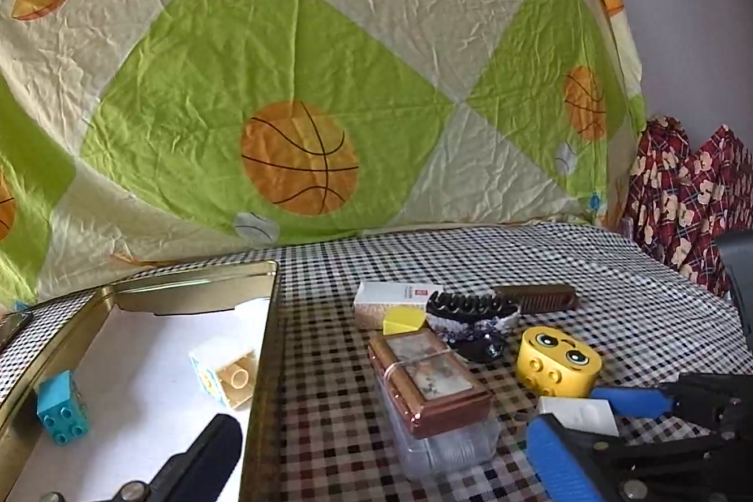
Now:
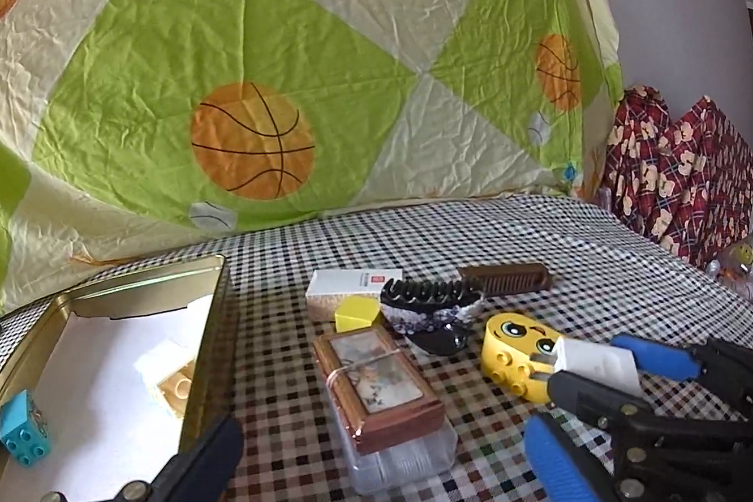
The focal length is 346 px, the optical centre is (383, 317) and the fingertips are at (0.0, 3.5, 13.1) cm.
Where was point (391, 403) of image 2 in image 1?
[445, 392]
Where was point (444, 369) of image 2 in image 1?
[483, 375]
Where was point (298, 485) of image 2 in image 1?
[350, 471]
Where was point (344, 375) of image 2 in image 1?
[402, 368]
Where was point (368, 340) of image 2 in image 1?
[419, 341]
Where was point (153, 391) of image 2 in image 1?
[208, 380]
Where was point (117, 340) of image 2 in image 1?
[162, 335]
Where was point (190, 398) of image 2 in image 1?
[258, 386]
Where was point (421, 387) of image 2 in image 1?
[470, 380]
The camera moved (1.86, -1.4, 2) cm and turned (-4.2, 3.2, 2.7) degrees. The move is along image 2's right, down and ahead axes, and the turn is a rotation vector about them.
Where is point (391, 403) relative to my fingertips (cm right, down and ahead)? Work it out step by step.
Same point in image 1: (445, 392)
Lens distortion: small
Corrected for the turn = (445, 392) rotated by (4.2, -3.2, -2.7) degrees = (427, 363)
Shift in y = 363 − 403 = -40 px
Pixels from centre = 363 − 317 = 46 px
Depth = (focal length × move down − pixels from centre × move ahead) ÷ shift = (346 × (-1.4) − 46 × 2) ÷ (-40) = (-484.4 − 92) ÷ (-40) = -576.4 ÷ (-40) = 14.4 cm
Right of the camera = (x − centre x) × depth ÷ focal length = (391 − 383) × 14.4 ÷ 346 = 0.3 cm
Down from the camera = (y − centre y) × depth ÷ focal length = (403 − 317) × 14.4 ÷ 346 = 3.6 cm
Offset = (right, down, depth) − fingertips = (0.3, 3.6, 14.4) − (0.0, 3.5, 13.1) = (0.3, 0.1, 1.3) cm
Between the fingers? maybe
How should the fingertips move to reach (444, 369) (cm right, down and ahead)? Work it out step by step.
Same point in image 1: (483, 375)
Lens distortion: small
Corrected for the turn = (483, 375) rotated by (4.2, -3.2, -2.7) degrees = (464, 344)
Shift in y = 344 − 369 = -25 px
Pixels from centre = 344 − 317 = 27 px
Depth = (focal length × move down − pixels from centre × move ahead) ÷ shift = (346 × (-1.4) − 27 × 2) ÷ (-25) = (-484.4 − 54) ÷ (-25) = -538.4 ÷ (-25) = 21.5 cm
Right of the camera = (x − centre x) × depth ÷ focal length = (444 − 383) × 21.5 ÷ 346 = 3.8 cm
Down from the camera = (y − centre y) × depth ÷ focal length = (369 − 317) × 21.5 ÷ 346 = 3.2 cm
Offset = (right, down, depth) − fingertips = (3.8, 3.2, 21.5) − (0.0, 3.5, 13.1) = (3.8, -0.3, 8.4) cm
Between the fingers? no
